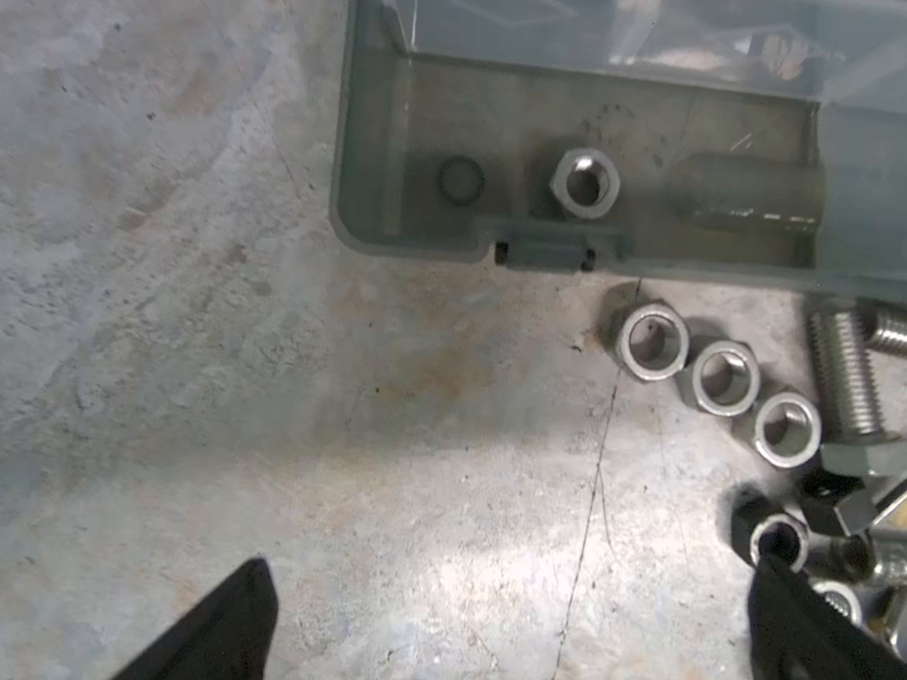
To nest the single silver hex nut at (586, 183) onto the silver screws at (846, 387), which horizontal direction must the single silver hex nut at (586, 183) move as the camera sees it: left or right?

Right

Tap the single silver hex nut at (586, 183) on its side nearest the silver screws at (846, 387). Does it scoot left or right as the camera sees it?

Left

